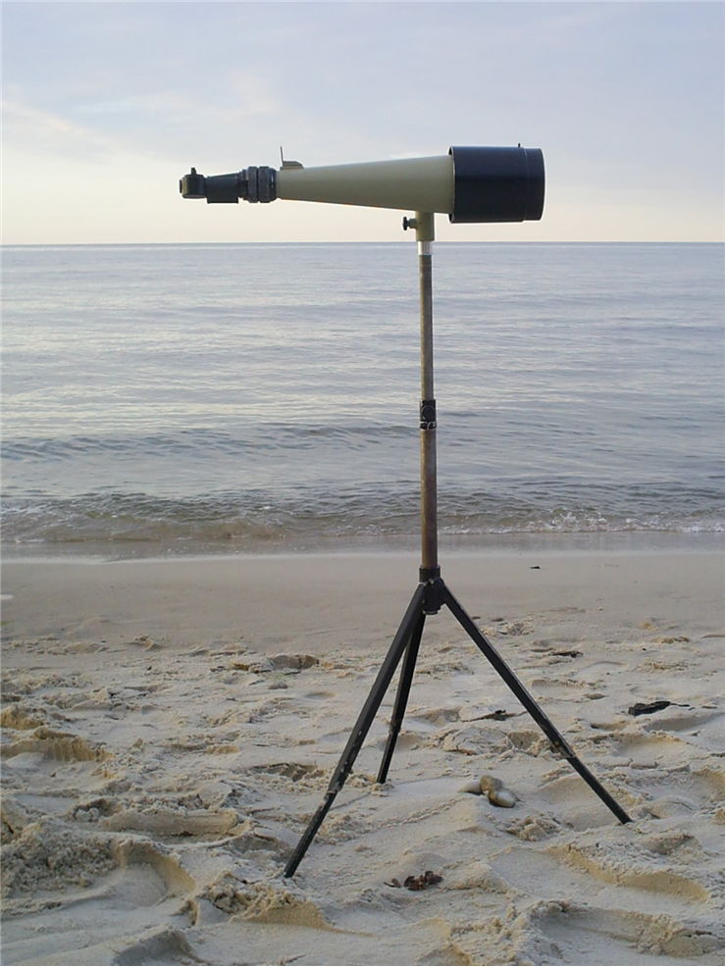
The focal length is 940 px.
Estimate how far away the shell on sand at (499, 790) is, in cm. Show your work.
Edges: (481, 776), (512, 808)
True size: about 13.9 cm
Apparent size = sqrt((512 - 481)^2 + (808 - 776)^2) = 45 px
Depth = focal length * true size / apparent size = 940 * 13.9 / 45 = 290.4 cm
